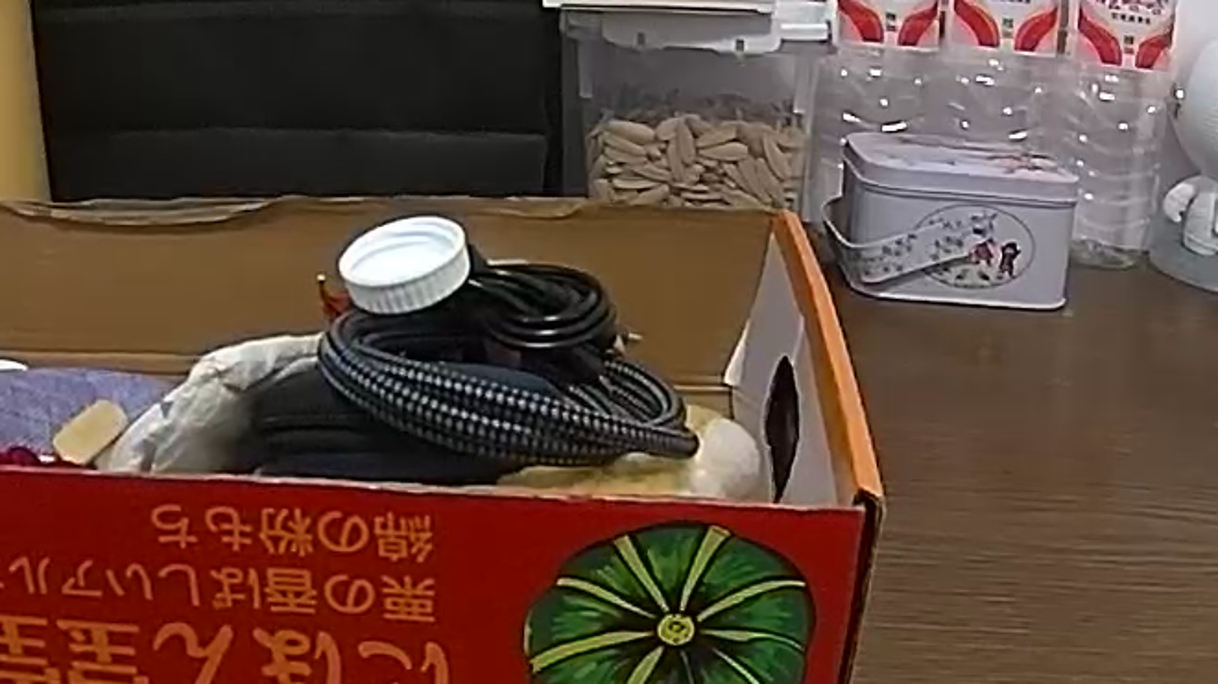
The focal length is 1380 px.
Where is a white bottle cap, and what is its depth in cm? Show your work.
Pixel: (406, 264)
Opposite edges: (342, 285), (470, 247)
Size in the image = √((470 − 342)² + (285 − 247)²) = 134 px
Actual size ≈ 3.1 cm
Distance from the camera = focal length × actual size ÷ size in the image = 1380 × 3.1 ÷ 134 = 31.9 cm
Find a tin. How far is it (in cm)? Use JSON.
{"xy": [956, 246], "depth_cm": 58.1}
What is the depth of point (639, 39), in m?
0.561
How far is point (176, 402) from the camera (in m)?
0.320
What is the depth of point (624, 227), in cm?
46.8
